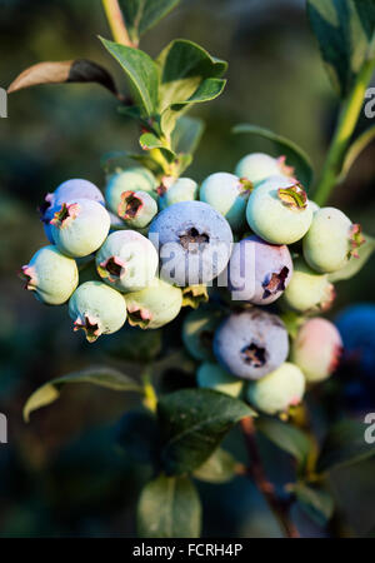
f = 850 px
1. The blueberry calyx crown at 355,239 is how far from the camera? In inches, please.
Estimated at 6in.
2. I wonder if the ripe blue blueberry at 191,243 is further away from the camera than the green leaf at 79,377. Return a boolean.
false
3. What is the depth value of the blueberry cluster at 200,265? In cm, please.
Looks like 16cm.
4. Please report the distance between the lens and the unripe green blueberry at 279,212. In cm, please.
16cm or so.
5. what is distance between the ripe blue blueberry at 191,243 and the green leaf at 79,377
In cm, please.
The distance is about 5cm.
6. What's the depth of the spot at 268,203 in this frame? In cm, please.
16cm, roughly.
